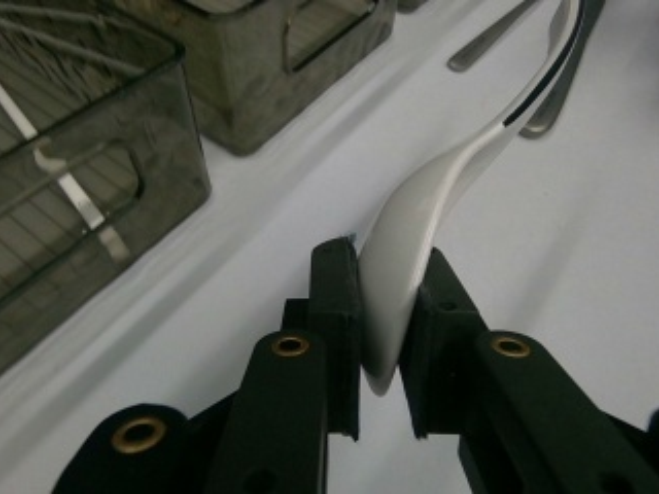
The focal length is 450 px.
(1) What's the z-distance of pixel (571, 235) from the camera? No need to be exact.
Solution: 22 centimetres from the camera.
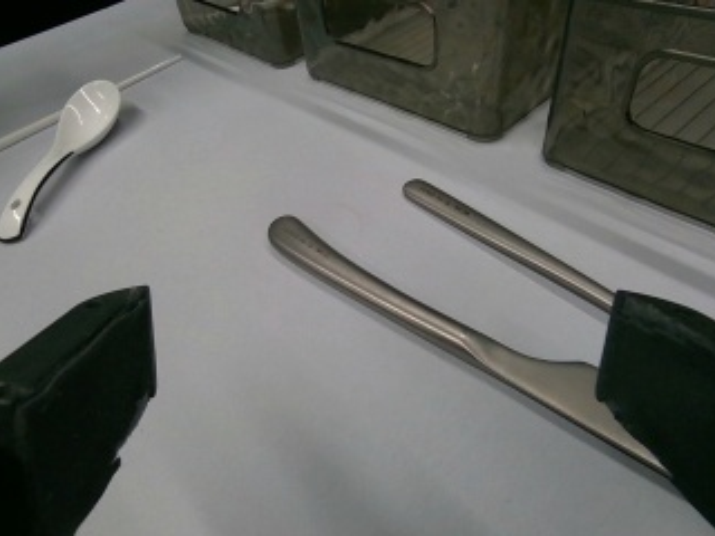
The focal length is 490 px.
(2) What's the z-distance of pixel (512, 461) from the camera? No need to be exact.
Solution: 14 centimetres from the camera.
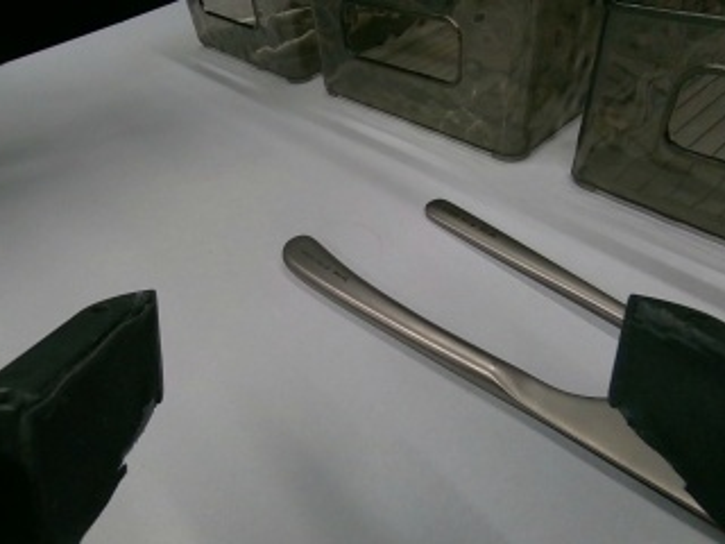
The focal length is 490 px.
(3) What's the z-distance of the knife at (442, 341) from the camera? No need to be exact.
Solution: 17 centimetres from the camera.
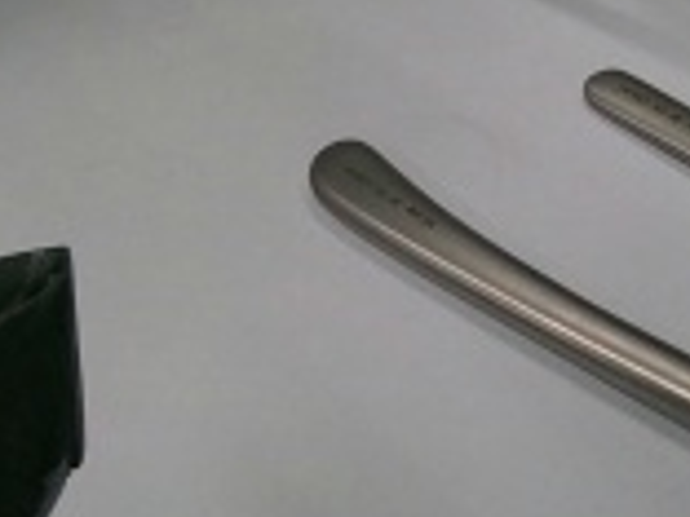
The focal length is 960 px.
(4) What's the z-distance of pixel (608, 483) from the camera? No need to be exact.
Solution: 16 centimetres from the camera.
